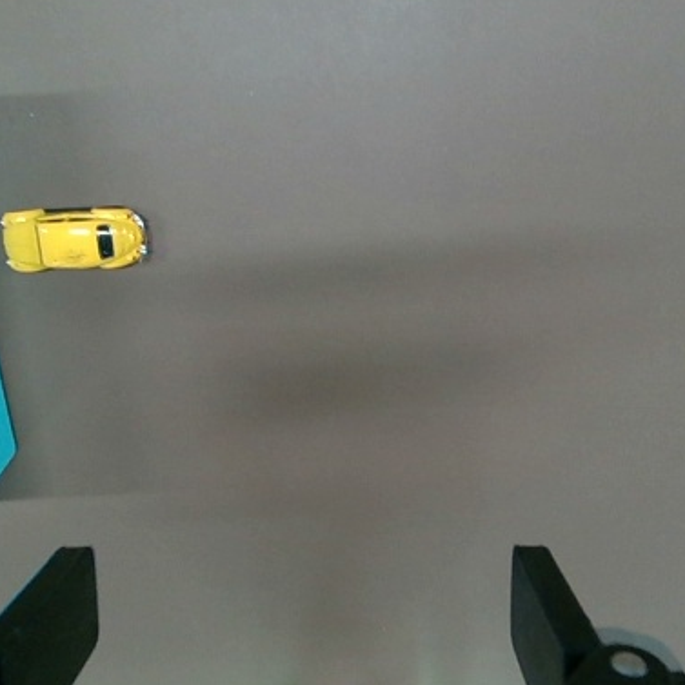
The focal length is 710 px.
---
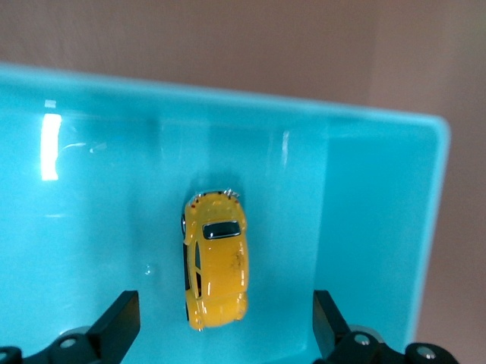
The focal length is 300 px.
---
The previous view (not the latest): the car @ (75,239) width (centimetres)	4.5
